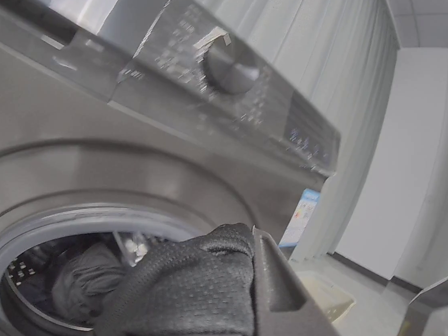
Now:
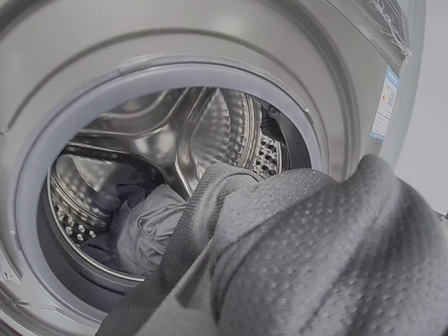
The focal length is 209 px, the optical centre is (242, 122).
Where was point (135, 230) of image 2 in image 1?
[68, 281]
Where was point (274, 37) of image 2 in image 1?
[179, 192]
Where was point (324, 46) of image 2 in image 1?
[228, 193]
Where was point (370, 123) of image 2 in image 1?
[277, 238]
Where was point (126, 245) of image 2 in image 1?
[60, 291]
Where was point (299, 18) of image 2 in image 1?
[204, 177]
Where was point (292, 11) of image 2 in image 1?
[198, 173]
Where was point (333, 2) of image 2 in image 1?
[242, 159]
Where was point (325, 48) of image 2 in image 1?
[229, 194]
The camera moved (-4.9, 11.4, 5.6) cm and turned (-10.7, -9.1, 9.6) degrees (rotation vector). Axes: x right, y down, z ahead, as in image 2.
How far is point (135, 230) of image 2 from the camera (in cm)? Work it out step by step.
Match in image 1: (68, 281)
Lens distortion: too large to triangulate
Depth by eye ≈ 32.1 cm
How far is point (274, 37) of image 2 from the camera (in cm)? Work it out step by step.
Match in image 1: (179, 192)
Lens distortion: too large to triangulate
Depth by eye ≈ 16.9 cm
